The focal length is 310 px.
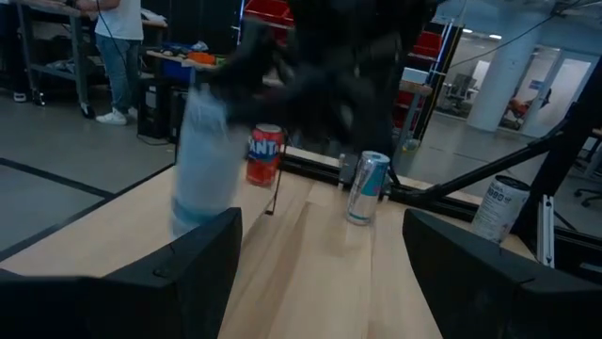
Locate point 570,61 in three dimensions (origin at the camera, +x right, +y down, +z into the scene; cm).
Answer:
(386.0, -159.9, 435.4)

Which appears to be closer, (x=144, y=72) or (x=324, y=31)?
(x=324, y=31)

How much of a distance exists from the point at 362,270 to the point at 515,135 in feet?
18.142

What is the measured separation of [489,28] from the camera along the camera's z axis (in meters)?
4.505

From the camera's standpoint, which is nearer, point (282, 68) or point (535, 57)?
point (282, 68)

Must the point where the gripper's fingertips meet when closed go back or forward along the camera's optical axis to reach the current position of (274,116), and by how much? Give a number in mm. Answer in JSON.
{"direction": "forward", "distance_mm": 135}

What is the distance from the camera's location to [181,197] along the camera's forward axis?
27.2cm

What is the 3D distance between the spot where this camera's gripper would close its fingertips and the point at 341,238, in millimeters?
440

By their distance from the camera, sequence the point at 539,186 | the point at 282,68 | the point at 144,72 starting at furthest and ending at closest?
the point at 144,72 → the point at 539,186 → the point at 282,68

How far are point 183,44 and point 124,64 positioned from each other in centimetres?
102.7

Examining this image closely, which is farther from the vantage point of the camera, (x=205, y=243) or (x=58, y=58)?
(x=58, y=58)

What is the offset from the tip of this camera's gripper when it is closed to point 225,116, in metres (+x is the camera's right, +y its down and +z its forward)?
(-0.071, -0.063, 0.127)

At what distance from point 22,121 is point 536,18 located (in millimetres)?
6366

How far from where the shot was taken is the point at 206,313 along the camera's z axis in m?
0.075

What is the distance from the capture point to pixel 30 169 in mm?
2057

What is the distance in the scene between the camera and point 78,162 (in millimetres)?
2264

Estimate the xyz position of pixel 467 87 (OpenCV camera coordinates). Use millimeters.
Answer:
(2563, -1327, 4704)

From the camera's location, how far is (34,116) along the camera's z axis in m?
2.846

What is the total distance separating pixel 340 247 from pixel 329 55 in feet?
1.105

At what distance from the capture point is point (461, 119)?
191.30 inches

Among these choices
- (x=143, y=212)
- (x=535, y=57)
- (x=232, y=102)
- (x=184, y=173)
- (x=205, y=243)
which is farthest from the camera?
(x=535, y=57)

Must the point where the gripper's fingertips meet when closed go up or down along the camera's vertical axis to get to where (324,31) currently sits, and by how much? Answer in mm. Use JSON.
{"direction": "up", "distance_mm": 143}

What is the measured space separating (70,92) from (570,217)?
5712 millimetres

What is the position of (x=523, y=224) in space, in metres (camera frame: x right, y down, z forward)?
(0.494, 0.117, 0.677)

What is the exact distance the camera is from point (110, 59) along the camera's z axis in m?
2.716

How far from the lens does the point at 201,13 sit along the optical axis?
3.546 meters

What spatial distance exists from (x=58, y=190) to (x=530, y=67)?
581.9 cm
